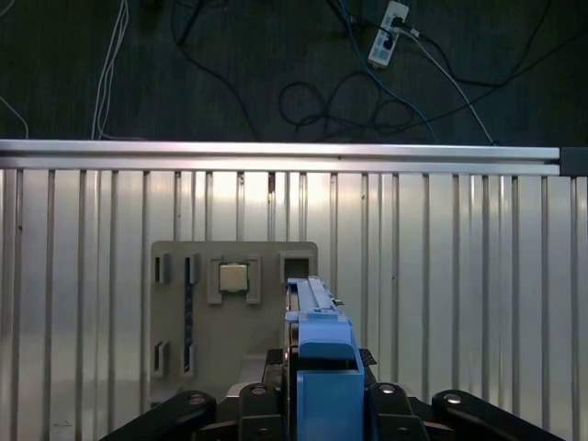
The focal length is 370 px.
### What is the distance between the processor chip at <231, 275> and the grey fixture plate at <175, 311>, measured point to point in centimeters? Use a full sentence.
Between the processor chip at <231, 275> and the grey fixture plate at <175, 311>, the distance is 9 centimetres.

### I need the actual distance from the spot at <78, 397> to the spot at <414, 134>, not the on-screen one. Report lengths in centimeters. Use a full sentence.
The actual distance between the spot at <78, 397> and the spot at <414, 134> is close to 125 centimetres.

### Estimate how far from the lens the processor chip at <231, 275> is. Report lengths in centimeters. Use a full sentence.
In this image, the depth of the processor chip at <231, 275> is roughly 44 centimetres.

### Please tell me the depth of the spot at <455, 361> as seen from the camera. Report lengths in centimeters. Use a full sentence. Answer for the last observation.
By my estimate, the spot at <455, 361> is 47 centimetres from the camera.

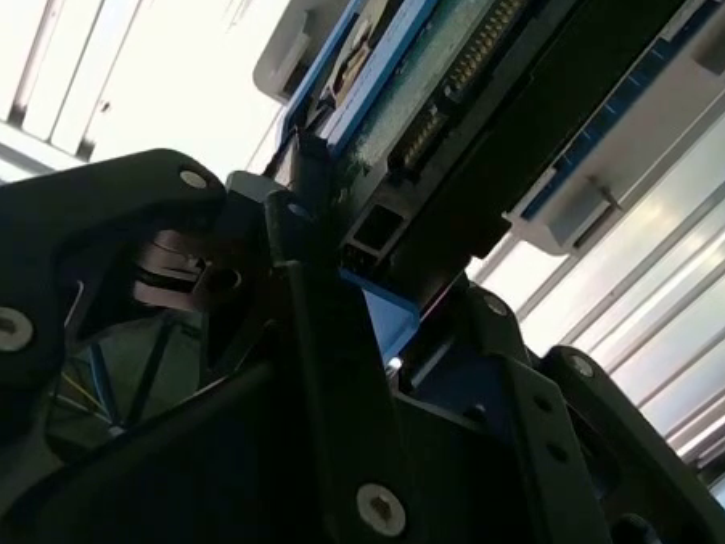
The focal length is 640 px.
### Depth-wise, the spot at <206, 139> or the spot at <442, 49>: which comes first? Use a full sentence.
From the camera's viewpoint, the closer of the spot at <206, 139> and the spot at <442, 49> is the spot at <442, 49>.

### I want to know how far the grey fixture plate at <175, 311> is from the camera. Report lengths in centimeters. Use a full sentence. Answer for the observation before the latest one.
From where the picture was taken, the grey fixture plate at <175, 311> is about 45 centimetres away.

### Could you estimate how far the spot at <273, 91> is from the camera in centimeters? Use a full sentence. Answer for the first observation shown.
The spot at <273, 91> sits 131 centimetres from the camera.

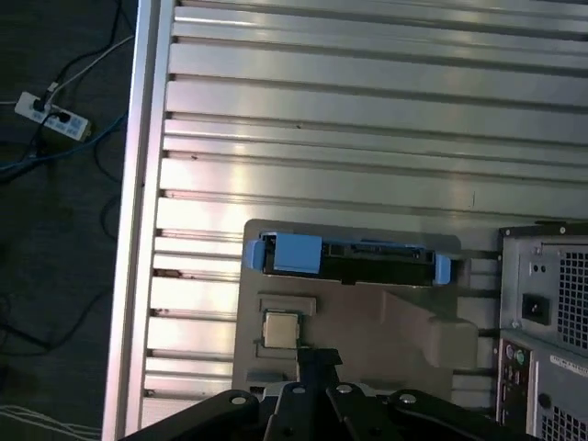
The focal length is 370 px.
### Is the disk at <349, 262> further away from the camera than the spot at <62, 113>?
nope

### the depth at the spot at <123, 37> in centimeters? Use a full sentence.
The range from the camera to the spot at <123, 37> is 121 centimetres.

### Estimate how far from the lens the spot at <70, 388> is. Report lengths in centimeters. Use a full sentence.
The distance between the lens and the spot at <70, 388> is 117 centimetres.

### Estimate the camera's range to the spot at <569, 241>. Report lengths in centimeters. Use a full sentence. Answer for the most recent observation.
In camera coordinates, the spot at <569, 241> has a depth of 30 centimetres.

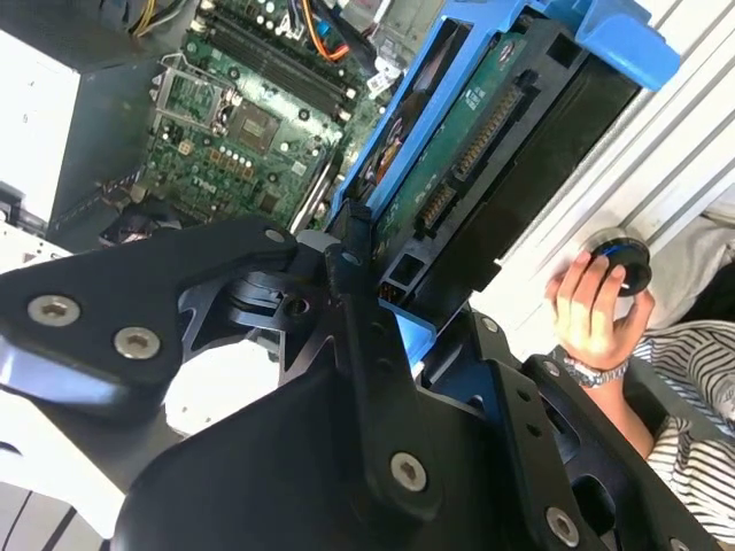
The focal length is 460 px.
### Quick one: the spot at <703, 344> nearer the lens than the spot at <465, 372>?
nope

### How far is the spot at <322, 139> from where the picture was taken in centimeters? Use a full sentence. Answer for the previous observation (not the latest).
The spot at <322, 139> has a depth from the camera of 37 centimetres.

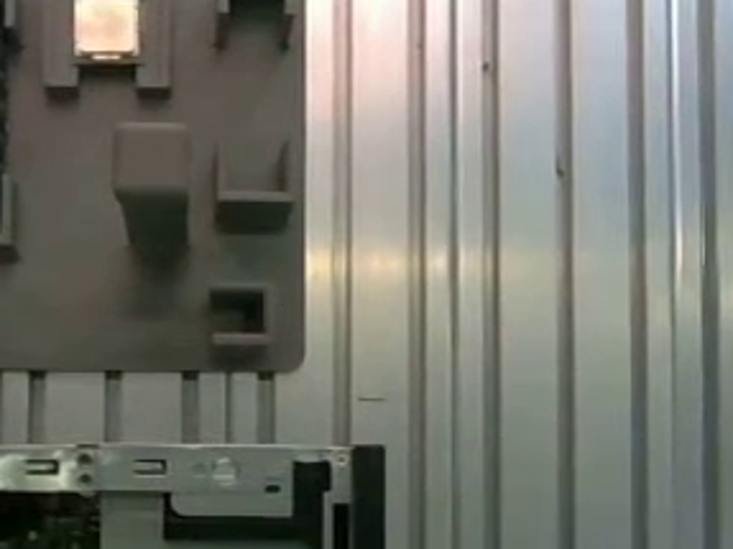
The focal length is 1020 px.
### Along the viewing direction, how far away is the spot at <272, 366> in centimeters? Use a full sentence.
The spot at <272, 366> sits 53 centimetres from the camera.

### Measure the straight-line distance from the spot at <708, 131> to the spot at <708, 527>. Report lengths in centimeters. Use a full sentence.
The 3D distance between the spot at <708, 131> and the spot at <708, 527> comes to 21 centimetres.

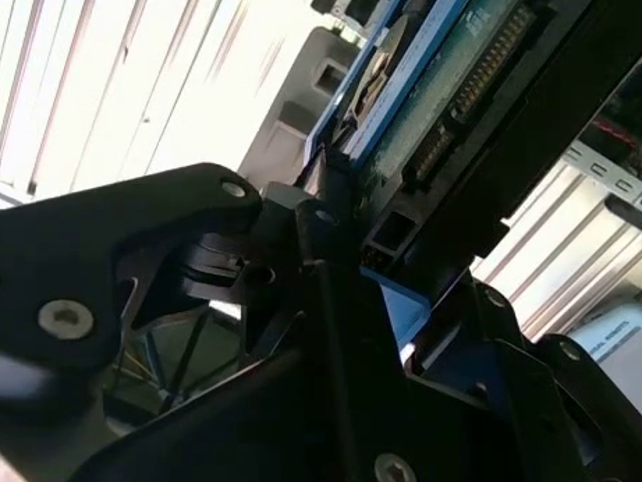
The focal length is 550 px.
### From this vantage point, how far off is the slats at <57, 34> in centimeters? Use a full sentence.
Seen from the camera, the slats at <57, 34> lie at a depth of 51 centimetres.

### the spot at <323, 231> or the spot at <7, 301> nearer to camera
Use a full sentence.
Of the spot at <323, 231> and the spot at <7, 301>, the lower depth value goes to the spot at <7, 301>.

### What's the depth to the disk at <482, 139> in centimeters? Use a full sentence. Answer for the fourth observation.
The range from the camera to the disk at <482, 139> is 11 centimetres.

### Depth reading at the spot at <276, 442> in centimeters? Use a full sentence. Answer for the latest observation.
From where the picture was taken, the spot at <276, 442> is about 7 centimetres away.

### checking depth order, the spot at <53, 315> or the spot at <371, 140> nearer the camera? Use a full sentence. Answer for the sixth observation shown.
Of the spot at <53, 315> and the spot at <371, 140>, nearest the camera position is the spot at <53, 315>.

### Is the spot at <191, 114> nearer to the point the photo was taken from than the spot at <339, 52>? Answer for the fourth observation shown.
nope

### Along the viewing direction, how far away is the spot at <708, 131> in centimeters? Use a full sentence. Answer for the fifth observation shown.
The photo places the spot at <708, 131> at a depth of 60 centimetres.

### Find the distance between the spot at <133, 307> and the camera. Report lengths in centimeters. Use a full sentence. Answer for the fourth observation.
The estimated depth of the spot at <133, 307> from the camera is 7 centimetres.

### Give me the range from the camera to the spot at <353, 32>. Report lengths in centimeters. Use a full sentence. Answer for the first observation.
In camera coordinates, the spot at <353, 32> has a depth of 133 centimetres.

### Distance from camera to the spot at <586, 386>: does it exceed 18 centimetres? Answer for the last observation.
nope

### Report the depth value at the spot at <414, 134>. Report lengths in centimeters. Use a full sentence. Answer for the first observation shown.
Looking through the camera, the spot at <414, 134> is about 132 centimetres away.

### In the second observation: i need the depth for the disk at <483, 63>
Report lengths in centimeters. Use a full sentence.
The distance between the camera and the disk at <483, 63> comes out to 11 centimetres.

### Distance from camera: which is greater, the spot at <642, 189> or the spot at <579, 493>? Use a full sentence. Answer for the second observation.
Depth comparison of the spot at <642, 189> and the spot at <579, 493>: the farther is the spot at <642, 189>.

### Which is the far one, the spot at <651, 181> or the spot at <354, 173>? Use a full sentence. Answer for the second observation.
Between the spot at <651, 181> and the spot at <354, 173>, the one lying at greater depth is the spot at <651, 181>.

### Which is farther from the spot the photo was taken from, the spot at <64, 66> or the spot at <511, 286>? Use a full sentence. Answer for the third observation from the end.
Of the spot at <64, 66> and the spot at <511, 286>, the camera is farther from the spot at <511, 286>.

